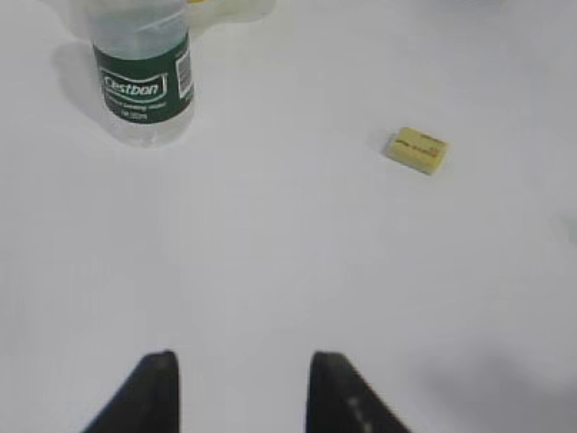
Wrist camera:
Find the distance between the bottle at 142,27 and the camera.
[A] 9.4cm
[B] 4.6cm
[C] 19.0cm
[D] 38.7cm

[D] 38.7cm

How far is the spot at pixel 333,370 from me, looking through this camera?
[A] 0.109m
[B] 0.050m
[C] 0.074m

[A] 0.109m

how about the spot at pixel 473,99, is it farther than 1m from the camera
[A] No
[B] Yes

[A] No

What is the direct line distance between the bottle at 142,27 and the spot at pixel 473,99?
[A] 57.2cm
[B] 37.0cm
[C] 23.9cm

[C] 23.9cm

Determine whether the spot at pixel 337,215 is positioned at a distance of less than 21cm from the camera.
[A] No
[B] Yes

[A] No

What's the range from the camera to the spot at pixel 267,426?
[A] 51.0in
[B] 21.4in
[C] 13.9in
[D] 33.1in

[C] 13.9in

